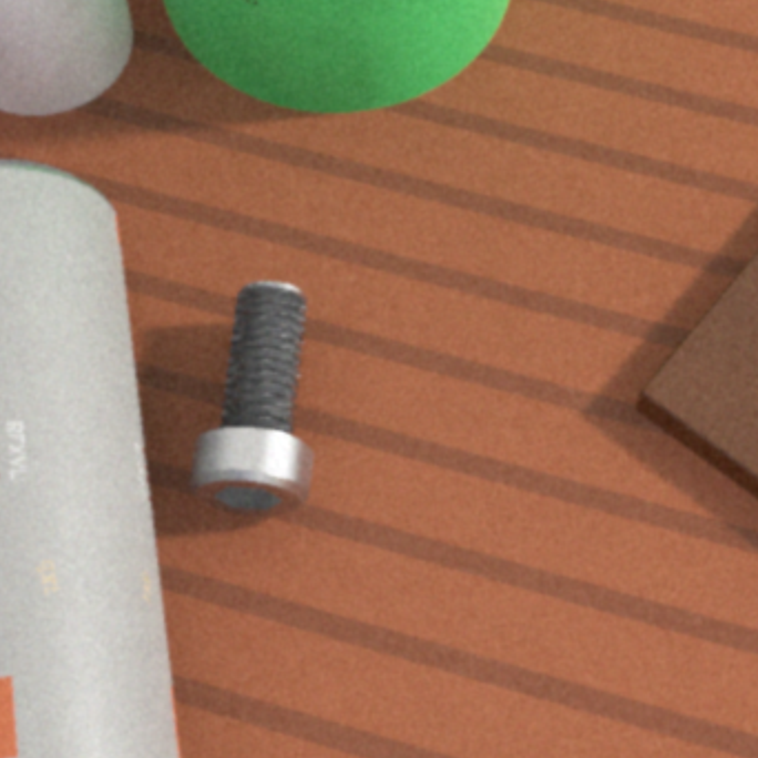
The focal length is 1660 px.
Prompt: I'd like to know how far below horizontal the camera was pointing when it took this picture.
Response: 66°.

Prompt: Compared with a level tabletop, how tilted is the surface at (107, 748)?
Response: 38°.

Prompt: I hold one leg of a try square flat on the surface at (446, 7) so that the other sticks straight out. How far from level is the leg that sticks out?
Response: 3°.

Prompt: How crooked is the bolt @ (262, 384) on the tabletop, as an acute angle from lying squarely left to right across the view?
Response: 86°.

